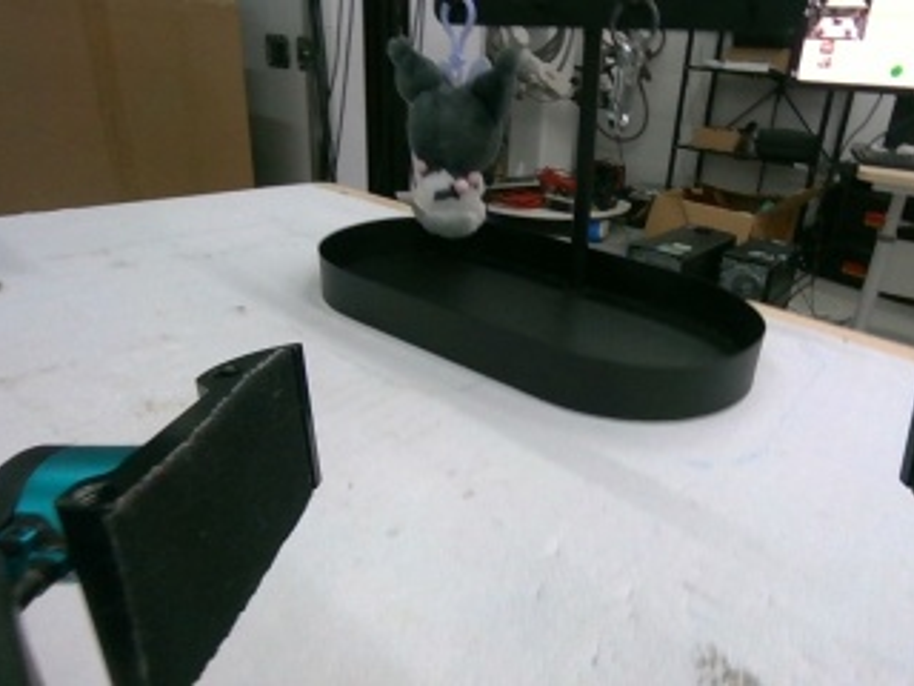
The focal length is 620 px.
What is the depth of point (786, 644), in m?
0.182
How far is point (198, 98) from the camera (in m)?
1.846
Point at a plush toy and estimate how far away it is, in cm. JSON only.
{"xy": [455, 110], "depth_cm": 40.6}
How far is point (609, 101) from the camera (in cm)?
296.2
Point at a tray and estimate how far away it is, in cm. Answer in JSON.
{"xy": [621, 338], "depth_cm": 37.6}
